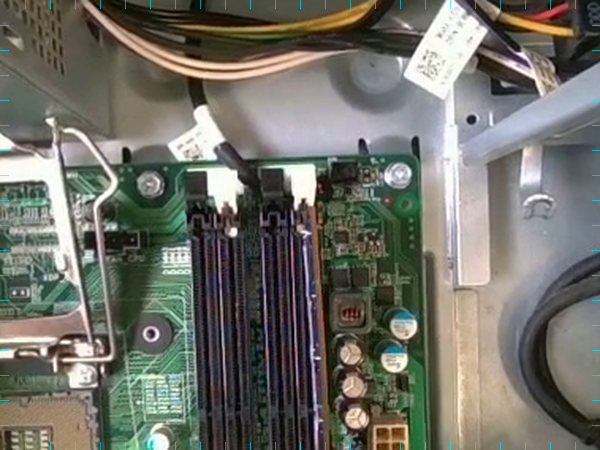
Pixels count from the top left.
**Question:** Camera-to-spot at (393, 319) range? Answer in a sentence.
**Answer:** The distance from the camera to the spot at (393, 319) is 17.6 centimetres.

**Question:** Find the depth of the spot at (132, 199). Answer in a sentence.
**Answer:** In camera coordinates, the spot at (132, 199) has a depth of 18.1 centimetres.

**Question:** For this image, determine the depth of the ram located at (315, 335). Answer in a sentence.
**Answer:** From the lens, the ram located at (315, 335) is about 17.3 centimetres away.

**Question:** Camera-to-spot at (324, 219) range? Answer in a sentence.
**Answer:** The spot at (324, 219) lies at roughly 18.3 centimetres from the camera.

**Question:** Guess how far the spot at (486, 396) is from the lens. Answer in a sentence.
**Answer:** From where the picture was taken, the spot at (486, 396) is about 19.7 centimetres away.

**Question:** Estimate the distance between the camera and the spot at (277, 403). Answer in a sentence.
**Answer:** The spot at (277, 403) sits 17.4 centimetres from the camera.

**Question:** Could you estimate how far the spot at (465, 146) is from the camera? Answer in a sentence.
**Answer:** From the viewpoint of this photo, the spot at (465, 146) is 18.3 centimetres away.

